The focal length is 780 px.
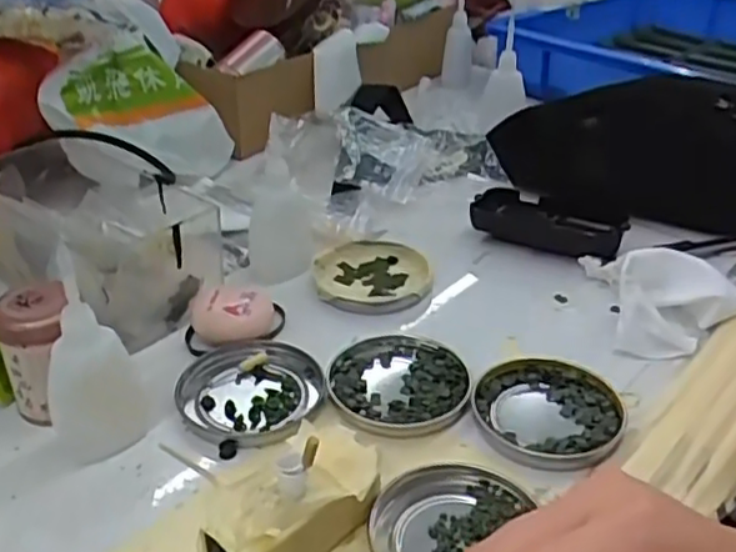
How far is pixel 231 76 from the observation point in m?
0.668

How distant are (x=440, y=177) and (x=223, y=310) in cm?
28.1

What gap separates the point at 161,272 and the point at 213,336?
0.049 meters

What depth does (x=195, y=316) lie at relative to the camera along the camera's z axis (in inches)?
18.53

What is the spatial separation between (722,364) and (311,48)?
19.24 inches

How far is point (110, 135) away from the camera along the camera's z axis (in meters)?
0.568

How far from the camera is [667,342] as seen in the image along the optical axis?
1.539 feet

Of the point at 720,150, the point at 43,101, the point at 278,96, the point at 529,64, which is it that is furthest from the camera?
the point at 529,64

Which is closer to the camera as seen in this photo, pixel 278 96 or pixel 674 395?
pixel 674 395

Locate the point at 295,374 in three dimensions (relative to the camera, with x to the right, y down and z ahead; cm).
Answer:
(-4.2, 5.7, 45.1)

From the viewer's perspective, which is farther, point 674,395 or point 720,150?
point 720,150

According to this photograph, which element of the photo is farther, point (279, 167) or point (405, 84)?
point (405, 84)

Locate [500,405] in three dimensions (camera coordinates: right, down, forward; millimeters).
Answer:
(73, 71, 425)

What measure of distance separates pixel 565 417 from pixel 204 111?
0.386 metres

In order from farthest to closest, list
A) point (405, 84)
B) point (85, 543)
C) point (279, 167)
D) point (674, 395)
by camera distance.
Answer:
point (405, 84) > point (279, 167) > point (674, 395) > point (85, 543)

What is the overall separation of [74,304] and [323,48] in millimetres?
461

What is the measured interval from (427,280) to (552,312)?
85 millimetres

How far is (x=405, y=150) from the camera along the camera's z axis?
2.205 ft

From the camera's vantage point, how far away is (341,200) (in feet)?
2.060

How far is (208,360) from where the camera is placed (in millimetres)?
453

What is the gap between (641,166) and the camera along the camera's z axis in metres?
0.654

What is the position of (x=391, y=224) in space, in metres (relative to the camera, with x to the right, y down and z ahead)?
(0.019, -0.041, 0.606)

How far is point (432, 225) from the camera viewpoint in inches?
24.54
